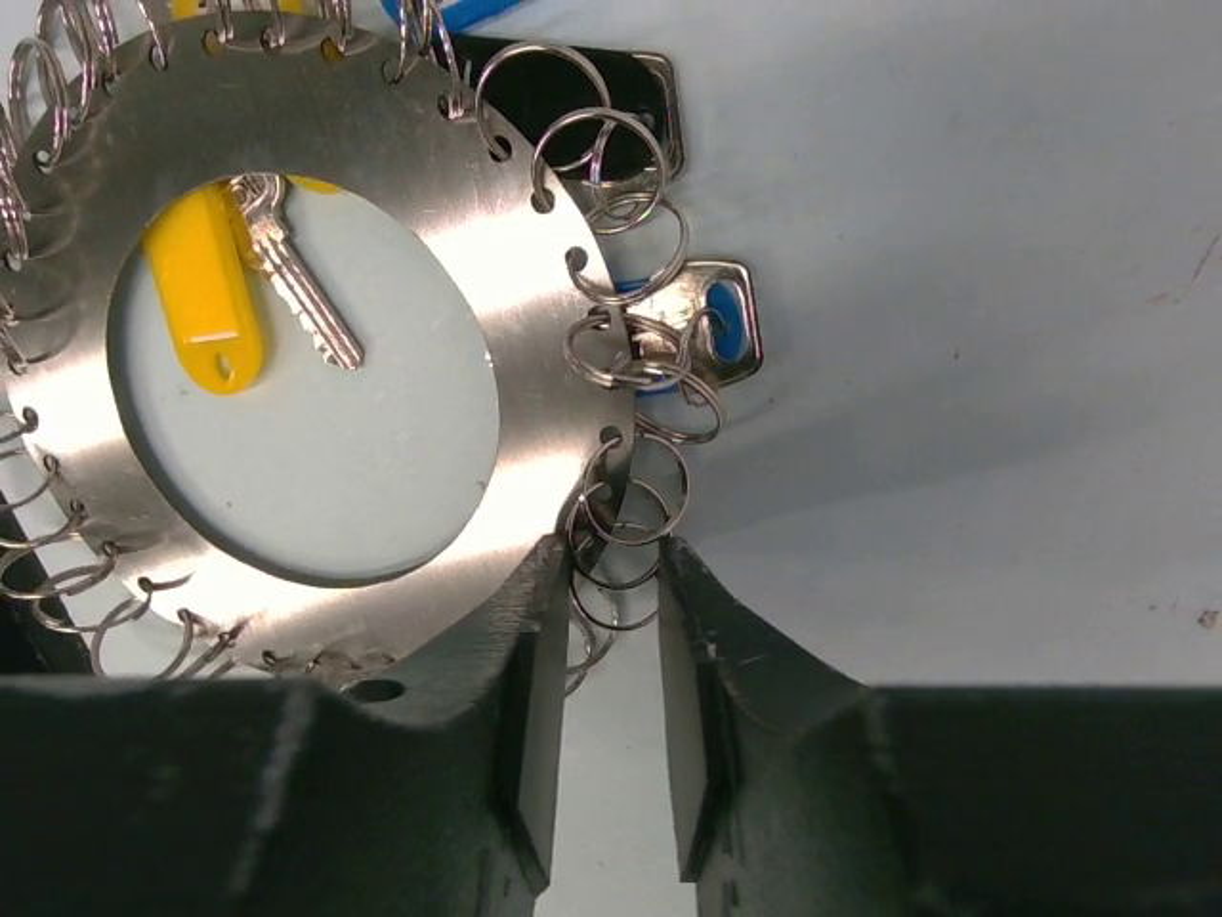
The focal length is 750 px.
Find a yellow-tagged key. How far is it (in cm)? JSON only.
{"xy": [210, 287], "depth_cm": 14.9}
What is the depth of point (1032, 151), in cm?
12.8
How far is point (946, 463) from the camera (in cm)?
14.5
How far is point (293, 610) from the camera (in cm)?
17.0
